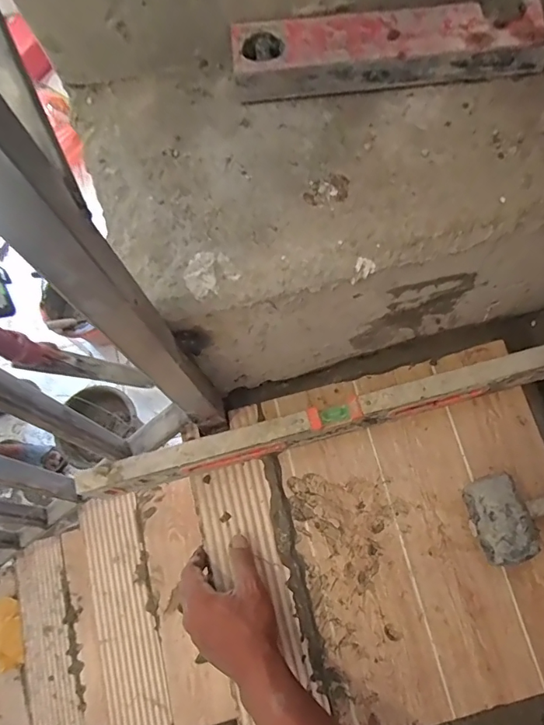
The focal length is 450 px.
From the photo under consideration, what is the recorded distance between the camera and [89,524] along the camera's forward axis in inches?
30.85

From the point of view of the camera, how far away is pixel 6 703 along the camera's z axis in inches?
42.17

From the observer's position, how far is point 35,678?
2.971 feet

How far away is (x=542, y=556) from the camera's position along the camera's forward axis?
1.478 ft

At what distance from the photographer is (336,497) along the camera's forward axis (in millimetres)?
514

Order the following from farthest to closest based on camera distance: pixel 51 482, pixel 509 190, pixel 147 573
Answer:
pixel 147 573 > pixel 51 482 > pixel 509 190

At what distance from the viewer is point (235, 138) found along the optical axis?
46.5 cm

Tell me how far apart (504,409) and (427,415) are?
9.5cm

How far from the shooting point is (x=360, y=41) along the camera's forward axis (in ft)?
1.50

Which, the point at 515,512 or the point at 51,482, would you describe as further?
the point at 51,482

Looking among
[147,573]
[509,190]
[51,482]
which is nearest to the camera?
[509,190]

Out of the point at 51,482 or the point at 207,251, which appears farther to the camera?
the point at 51,482

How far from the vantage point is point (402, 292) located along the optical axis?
0.46 m

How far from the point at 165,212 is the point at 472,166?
27.3cm

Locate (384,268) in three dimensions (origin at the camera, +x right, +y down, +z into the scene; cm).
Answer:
(10.2, -7.9, 41.4)

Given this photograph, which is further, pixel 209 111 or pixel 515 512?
pixel 209 111

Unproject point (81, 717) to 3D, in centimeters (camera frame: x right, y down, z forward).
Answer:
(-37.9, 71.2, 85.0)

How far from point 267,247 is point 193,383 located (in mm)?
144

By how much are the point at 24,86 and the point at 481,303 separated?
44.0 cm

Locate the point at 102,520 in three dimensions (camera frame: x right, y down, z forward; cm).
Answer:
(-28.7, 27.7, 78.6)

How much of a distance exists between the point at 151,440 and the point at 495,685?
487mm

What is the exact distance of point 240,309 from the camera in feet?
1.38

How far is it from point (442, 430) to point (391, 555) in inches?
6.38
